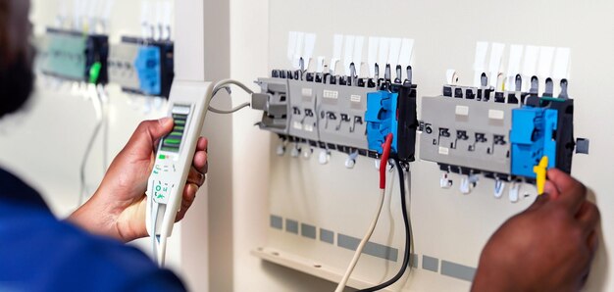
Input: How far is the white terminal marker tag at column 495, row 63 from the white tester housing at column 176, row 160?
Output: about 43cm
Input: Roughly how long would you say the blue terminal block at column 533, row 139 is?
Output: about 8cm
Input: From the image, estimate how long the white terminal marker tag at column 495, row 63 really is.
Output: about 5cm
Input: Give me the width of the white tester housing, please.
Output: about 4cm
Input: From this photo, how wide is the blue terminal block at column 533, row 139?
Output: about 5cm
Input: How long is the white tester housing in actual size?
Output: about 24cm
